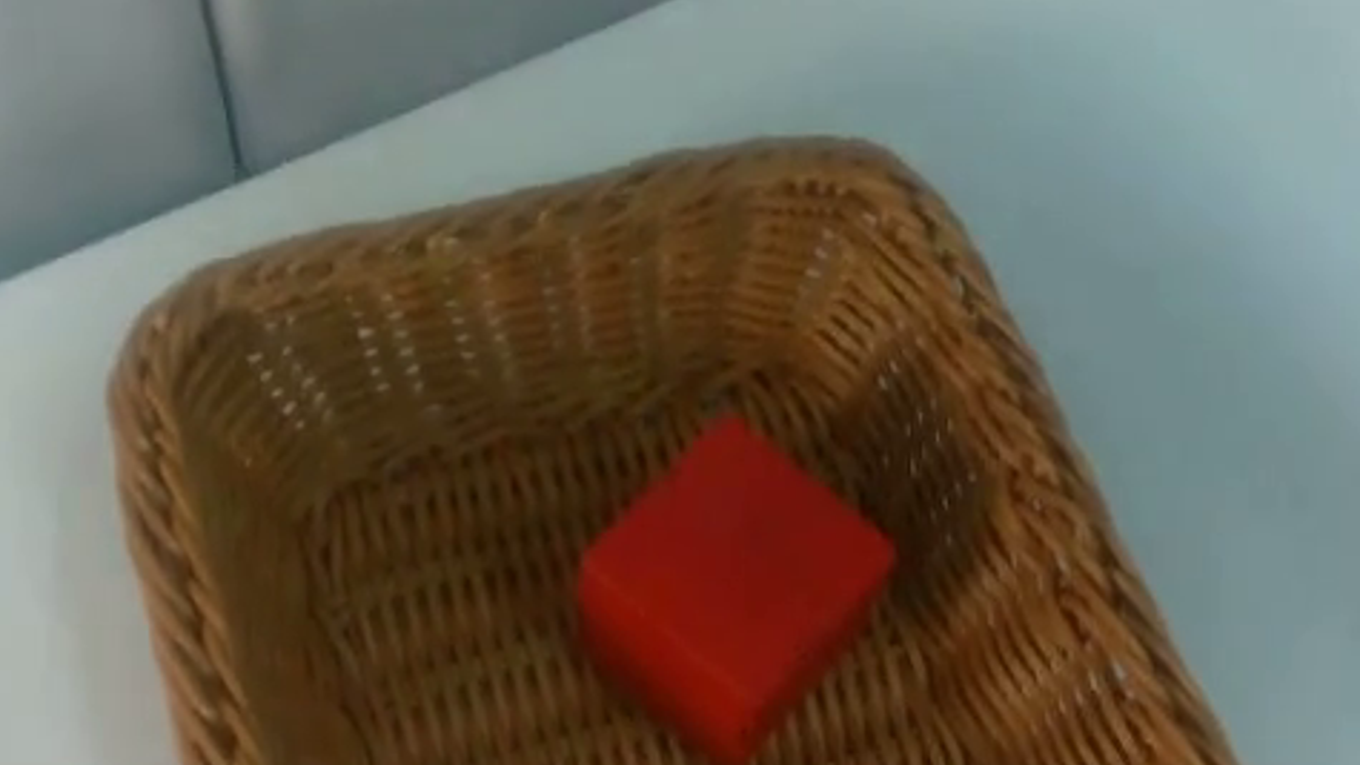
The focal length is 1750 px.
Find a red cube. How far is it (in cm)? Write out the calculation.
Location: (740, 571)
Edges: (634, 694), (817, 481)
Size in pixels = sqrt((817 - 634)^2 + (694 - 481)^2) = 281 px
Actual size: about 6.3 cm
Depth = focal length * actual size / size in pixels = 1750 * 6.3 / 281 = 39.2 cm
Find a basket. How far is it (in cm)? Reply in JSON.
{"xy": [382, 428], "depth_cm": 41.8}
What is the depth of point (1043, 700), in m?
0.385
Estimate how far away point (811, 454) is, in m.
0.435
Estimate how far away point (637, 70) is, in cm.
50.1
